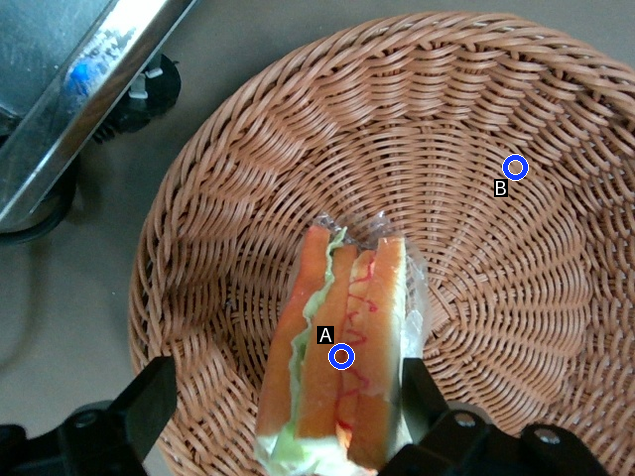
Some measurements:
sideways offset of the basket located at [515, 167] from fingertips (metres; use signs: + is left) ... -0.123
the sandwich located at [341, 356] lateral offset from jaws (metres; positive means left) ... -0.019
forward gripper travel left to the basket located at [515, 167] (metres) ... 0.067
